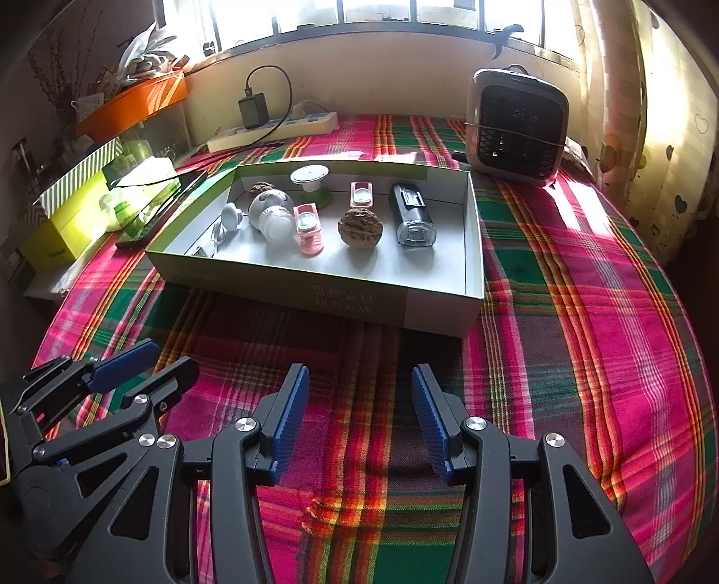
From the camera's viewpoint, the closer of pixel (161, 401) and pixel (375, 97) is pixel (161, 401).
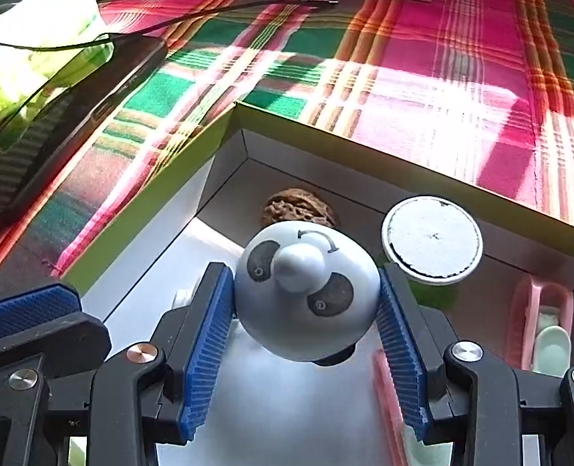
From the camera's viewpoint, the closer of pixel (486, 328) and pixel (64, 25) is pixel (486, 328).
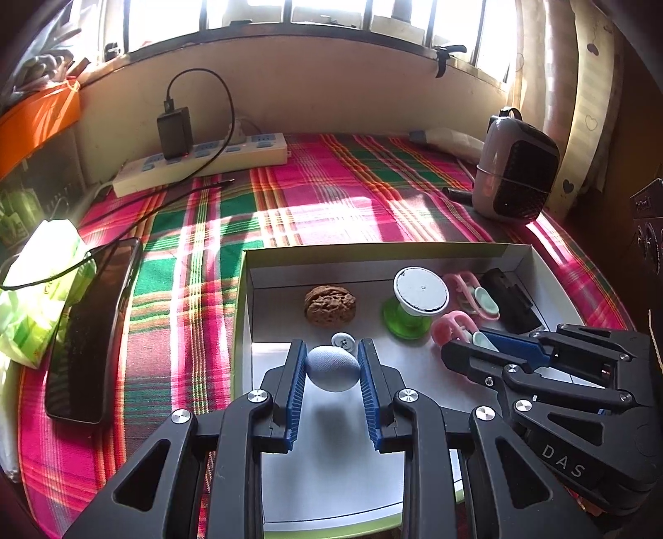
From the camera's viewpoint, the closer of pixel (315, 328) and pixel (520, 222) is pixel (315, 328).
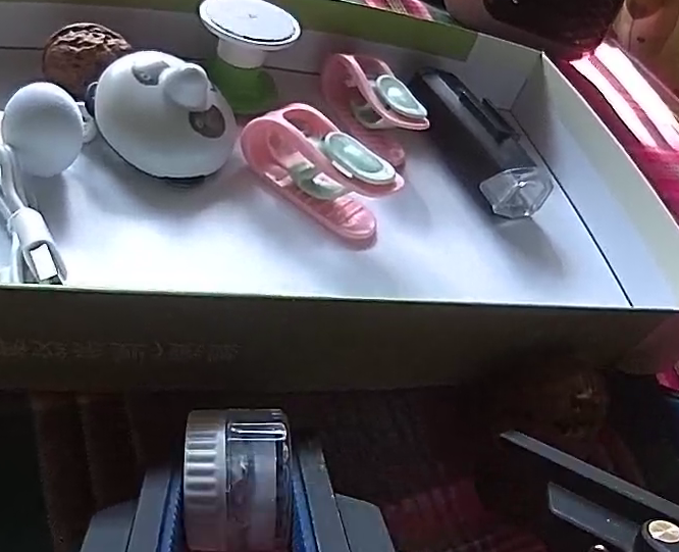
From the camera's viewpoint, the closer of pixel (92, 314) and pixel (405, 531) is pixel (92, 314).
